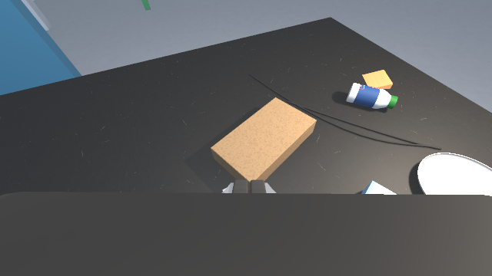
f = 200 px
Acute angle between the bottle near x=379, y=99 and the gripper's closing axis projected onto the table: 26°
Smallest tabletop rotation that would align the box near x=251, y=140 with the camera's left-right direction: 45°
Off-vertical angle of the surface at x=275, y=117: 90°
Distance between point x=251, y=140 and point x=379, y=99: 312 mm
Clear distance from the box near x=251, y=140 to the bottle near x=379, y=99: 129 mm
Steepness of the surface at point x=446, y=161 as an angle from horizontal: 25°
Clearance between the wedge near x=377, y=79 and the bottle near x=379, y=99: 45 mm
